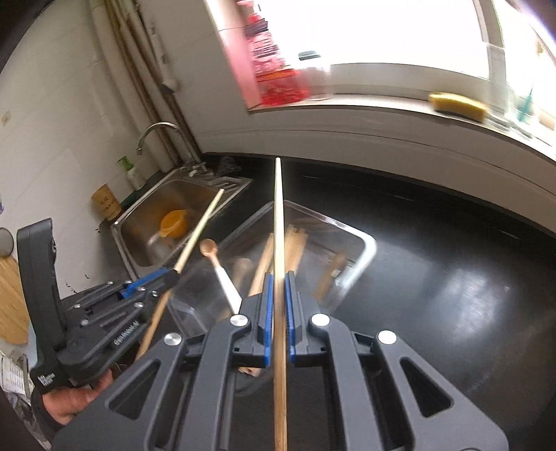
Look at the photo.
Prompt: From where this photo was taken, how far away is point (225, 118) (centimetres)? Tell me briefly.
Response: Depth: 54.9 cm.

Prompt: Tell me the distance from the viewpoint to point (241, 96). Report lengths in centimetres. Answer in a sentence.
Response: I'd say 45.6 cm.

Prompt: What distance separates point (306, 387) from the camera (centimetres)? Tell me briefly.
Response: Around 20.1 cm.

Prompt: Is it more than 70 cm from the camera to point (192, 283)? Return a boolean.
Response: False

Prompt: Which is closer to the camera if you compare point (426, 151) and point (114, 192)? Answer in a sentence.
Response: Point (426, 151) is nearer the lens.

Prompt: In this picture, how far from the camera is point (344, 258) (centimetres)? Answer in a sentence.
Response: It's roughly 30.1 cm from the lens.

